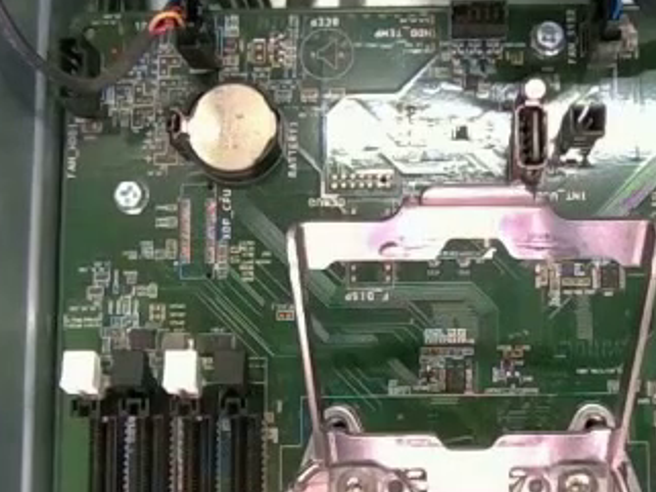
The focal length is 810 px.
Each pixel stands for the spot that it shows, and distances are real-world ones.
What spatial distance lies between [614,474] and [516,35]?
0.332 ft

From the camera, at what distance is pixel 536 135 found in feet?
0.56

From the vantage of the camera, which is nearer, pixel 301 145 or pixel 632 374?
pixel 632 374

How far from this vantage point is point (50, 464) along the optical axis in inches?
7.08

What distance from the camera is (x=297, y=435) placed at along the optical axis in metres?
0.18

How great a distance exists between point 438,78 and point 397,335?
2.34 inches

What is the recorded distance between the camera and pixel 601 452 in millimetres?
165

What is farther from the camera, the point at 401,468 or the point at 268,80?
the point at 268,80

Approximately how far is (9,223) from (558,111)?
0.395 feet

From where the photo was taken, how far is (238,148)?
0.601ft

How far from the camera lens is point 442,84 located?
0.19 metres

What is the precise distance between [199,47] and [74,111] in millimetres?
33

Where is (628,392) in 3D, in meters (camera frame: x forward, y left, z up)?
(0.167, -0.065, -0.032)

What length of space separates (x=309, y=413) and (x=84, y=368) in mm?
47

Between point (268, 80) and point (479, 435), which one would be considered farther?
point (268, 80)

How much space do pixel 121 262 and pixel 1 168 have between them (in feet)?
0.10

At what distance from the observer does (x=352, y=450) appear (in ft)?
0.56

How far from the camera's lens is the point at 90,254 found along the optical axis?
0.19m

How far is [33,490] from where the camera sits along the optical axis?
175mm

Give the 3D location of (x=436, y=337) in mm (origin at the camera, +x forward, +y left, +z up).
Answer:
(176, -24, -20)

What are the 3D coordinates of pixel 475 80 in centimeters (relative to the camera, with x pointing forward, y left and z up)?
(18.6, -3.4, 3.7)
